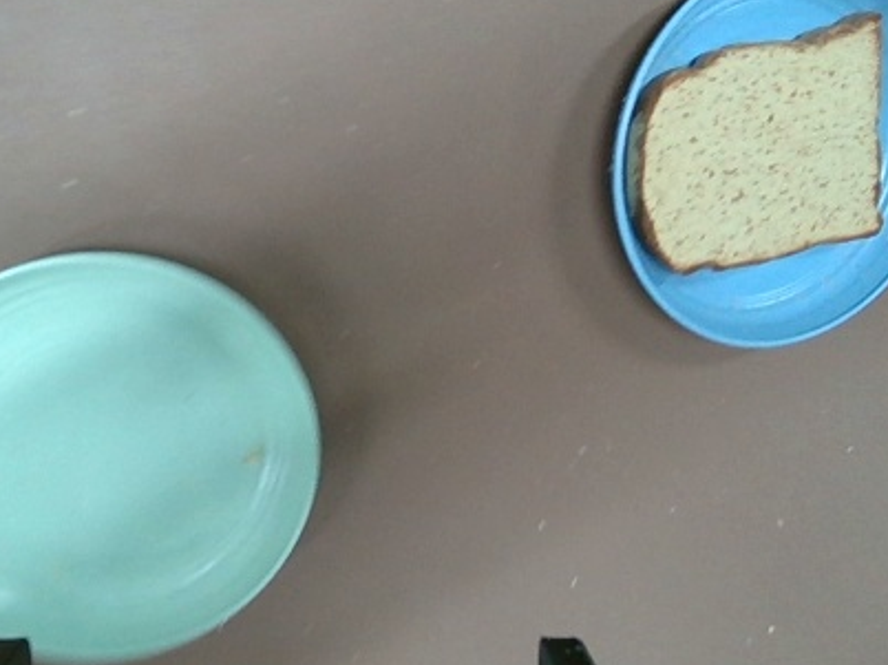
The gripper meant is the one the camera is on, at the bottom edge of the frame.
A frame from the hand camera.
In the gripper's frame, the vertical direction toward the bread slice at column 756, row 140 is up.
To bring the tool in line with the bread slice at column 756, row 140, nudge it right.
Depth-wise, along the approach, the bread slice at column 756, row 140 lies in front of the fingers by 27.8 centimeters.
